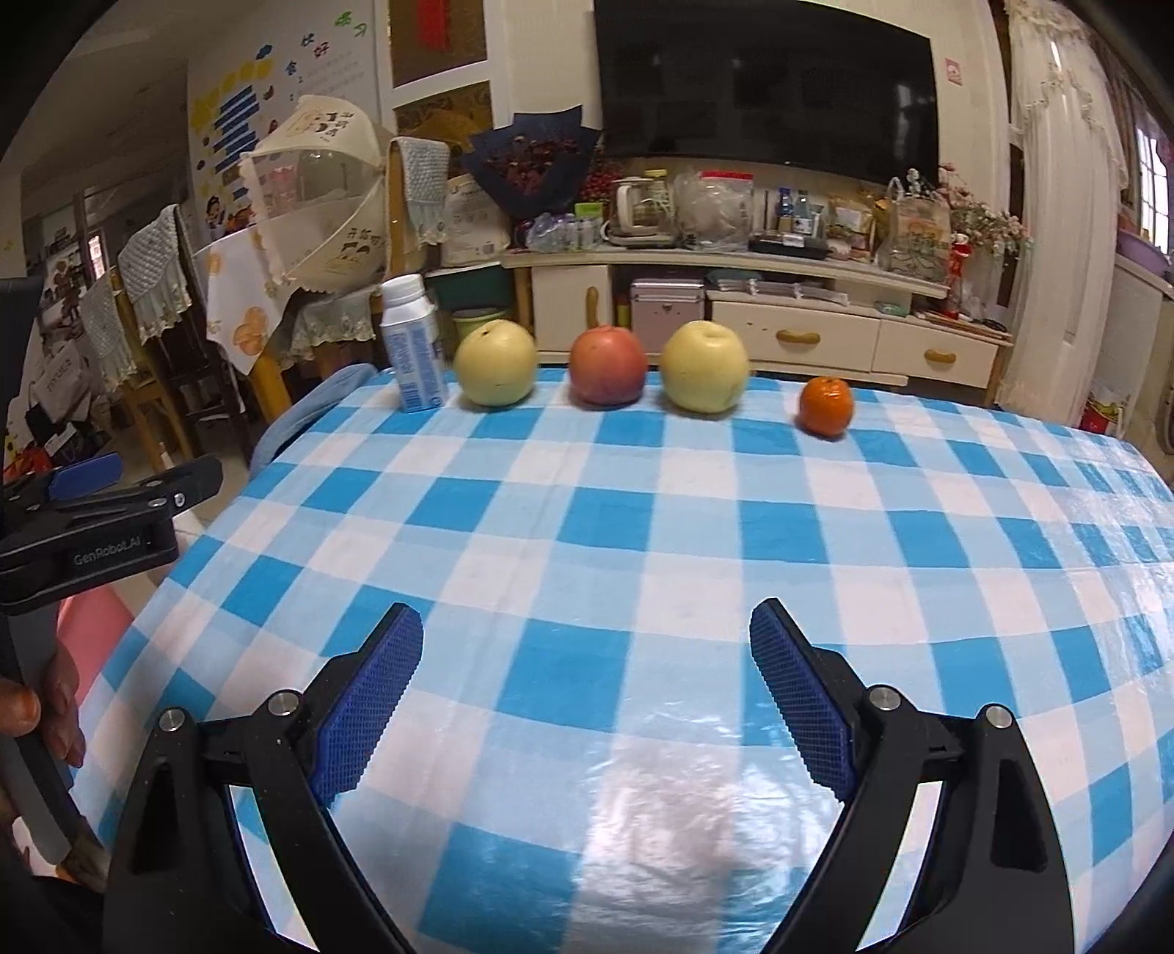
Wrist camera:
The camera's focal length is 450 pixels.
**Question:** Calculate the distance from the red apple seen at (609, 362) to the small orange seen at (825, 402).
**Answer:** 18.8 cm

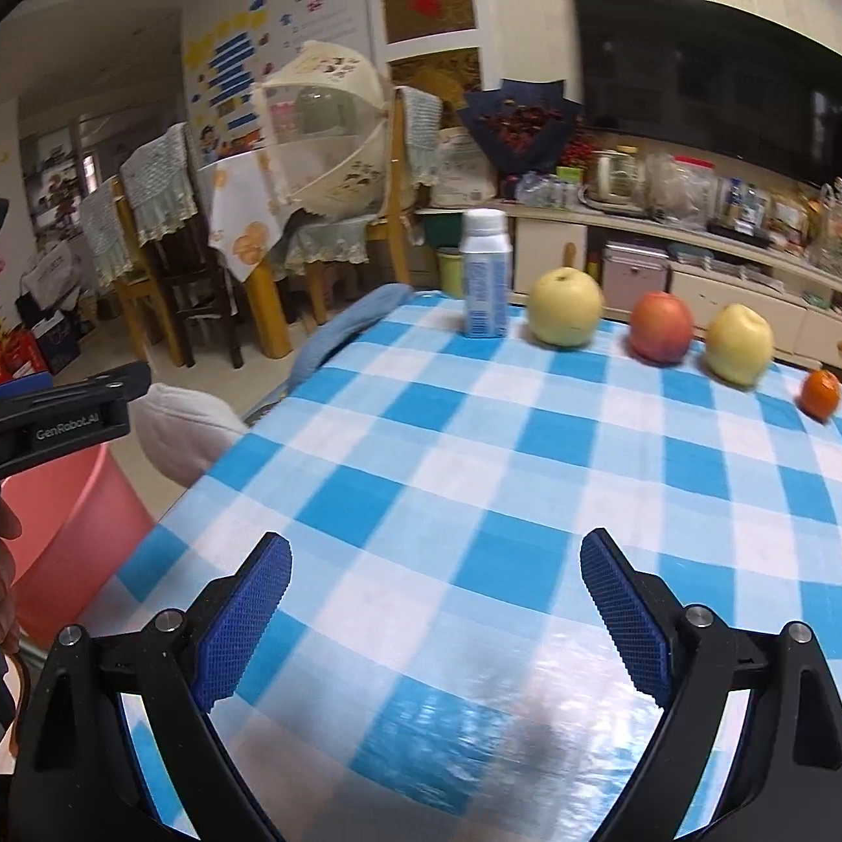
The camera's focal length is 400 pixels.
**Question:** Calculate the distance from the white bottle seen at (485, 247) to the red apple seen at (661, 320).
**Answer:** 18.7 cm

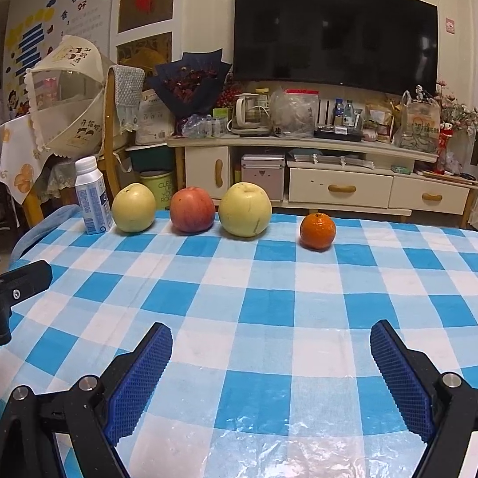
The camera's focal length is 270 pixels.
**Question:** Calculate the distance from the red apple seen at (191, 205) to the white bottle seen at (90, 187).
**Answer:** 19.1 cm

